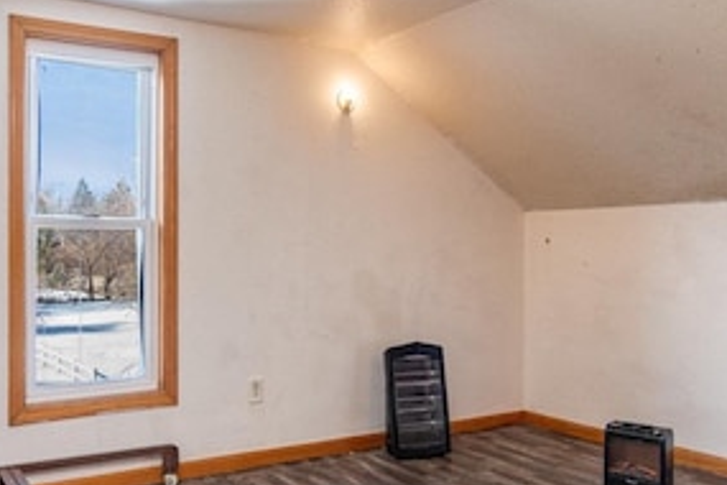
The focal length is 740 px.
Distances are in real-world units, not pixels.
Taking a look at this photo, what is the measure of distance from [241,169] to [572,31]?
5.38ft

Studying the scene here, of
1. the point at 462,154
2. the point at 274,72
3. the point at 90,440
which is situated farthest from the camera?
the point at 462,154

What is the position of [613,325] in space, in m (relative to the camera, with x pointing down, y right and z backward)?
(0.47, 1.36, -4.37)

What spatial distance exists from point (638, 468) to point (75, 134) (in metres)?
2.91

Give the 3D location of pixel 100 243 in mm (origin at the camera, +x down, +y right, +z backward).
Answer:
(5, -1255, -3353)

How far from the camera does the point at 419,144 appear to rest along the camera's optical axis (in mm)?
4388

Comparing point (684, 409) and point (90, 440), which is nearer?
point (90, 440)

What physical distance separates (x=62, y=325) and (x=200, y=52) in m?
1.47

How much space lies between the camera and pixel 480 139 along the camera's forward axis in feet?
14.3

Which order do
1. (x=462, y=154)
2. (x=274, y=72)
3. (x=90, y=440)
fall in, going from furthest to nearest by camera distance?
1. (x=462, y=154)
2. (x=274, y=72)
3. (x=90, y=440)

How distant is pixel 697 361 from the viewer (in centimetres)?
400

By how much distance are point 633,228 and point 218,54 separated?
96.4 inches

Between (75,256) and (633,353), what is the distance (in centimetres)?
301

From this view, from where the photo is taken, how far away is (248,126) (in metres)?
3.72

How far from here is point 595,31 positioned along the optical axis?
3.21 metres

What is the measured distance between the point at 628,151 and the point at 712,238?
2.02 feet

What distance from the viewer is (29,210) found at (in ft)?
10.2

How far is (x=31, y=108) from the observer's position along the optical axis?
3131 millimetres

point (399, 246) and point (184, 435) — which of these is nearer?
point (184, 435)

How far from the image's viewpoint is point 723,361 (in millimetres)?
3906

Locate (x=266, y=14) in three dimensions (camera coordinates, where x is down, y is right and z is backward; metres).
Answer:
(-1.08, -0.48, -3.47)

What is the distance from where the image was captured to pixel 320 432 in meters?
3.95
